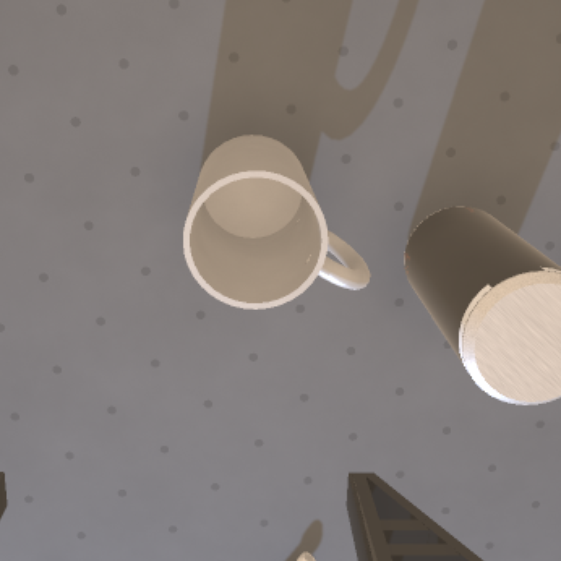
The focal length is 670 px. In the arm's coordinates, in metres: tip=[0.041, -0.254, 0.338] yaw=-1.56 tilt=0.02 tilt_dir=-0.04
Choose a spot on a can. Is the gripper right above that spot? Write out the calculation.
Can: at (505, 307)
Going straight down, the gripper lands at: (224, 163)
Gap right in the picture ≈ 0.128 m
Gap up in the picture ≈ -0.038 m
Picture right, in the arm's axes = (cos(yaw), sin(yaw)) = (cos(-1.56), sin(-1.56)) = (0.011, -1.000)
Picture up, in the arm's axes = (-sin(yaw), cos(yaw)) = (1.000, 0.011)
Move = gap right * picture right + gap up * picture up = 0.128 * (0.011, -1.000) + (-0.038) * (1.000, 0.011) = (-0.037, -0.128) m
New position = tip + move = (0.041, -0.254) + (-0.037, -0.128) = (0.004, -0.382) m
Length of the move = sqrt((-0.037)^2 + (-0.128)^2) = 0.133 m
Lined up (within 0.02 m)? 0.133 >= 0.02, so no
